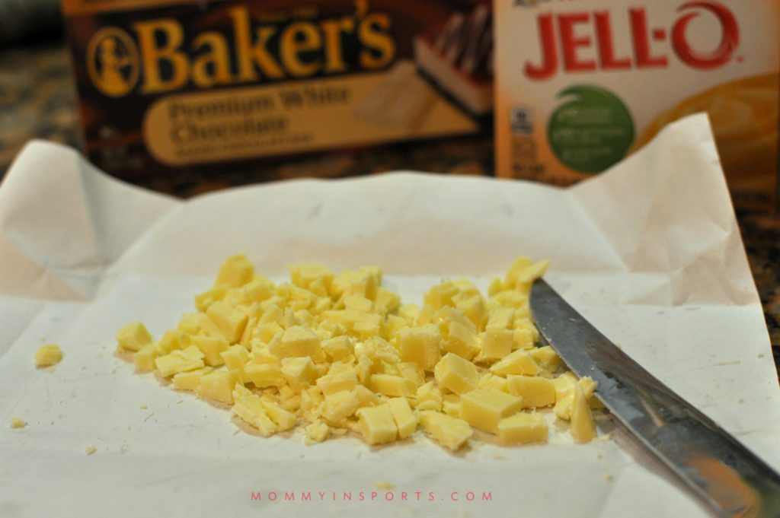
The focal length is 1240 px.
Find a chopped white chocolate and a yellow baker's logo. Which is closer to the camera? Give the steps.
Chopped white chocolate: pixel (369, 357), depth: about 29.3 cm
Yellow baker's logo: pixel (112, 61), depth: about 39.7 cm
Compare the depths: 29.3 < 39.7
Closer to the camera: chopped white chocolate
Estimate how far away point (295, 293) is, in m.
0.320
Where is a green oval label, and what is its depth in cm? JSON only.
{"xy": [590, 129], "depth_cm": 36.9}
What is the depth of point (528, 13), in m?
0.360
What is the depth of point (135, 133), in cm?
40.6
